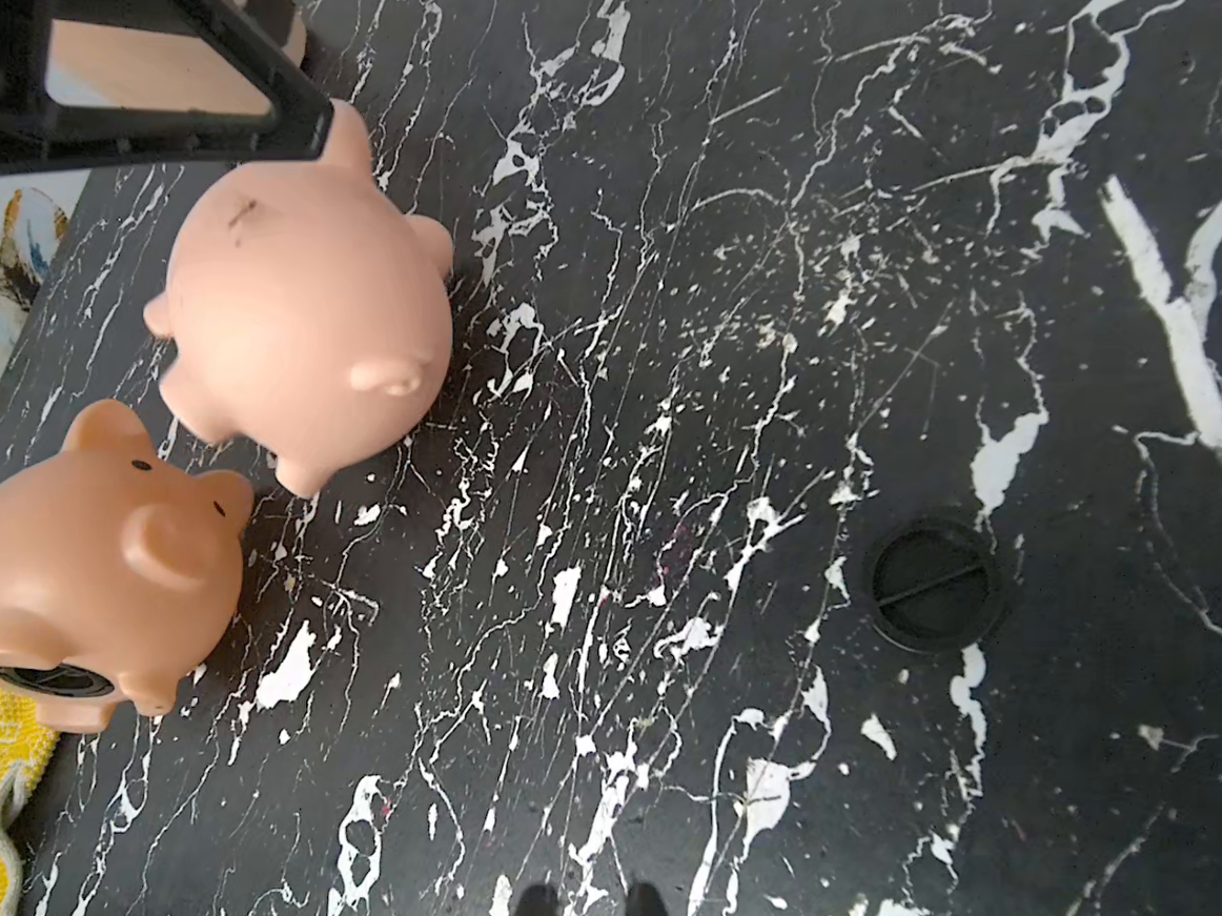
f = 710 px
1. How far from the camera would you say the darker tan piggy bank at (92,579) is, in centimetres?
27.4 centimetres
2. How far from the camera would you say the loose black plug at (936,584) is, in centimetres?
19.4 centimetres
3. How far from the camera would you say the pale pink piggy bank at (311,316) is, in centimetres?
24.8 centimetres
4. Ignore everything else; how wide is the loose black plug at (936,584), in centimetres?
3.7 centimetres
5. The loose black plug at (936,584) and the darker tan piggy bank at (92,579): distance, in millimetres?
299 millimetres
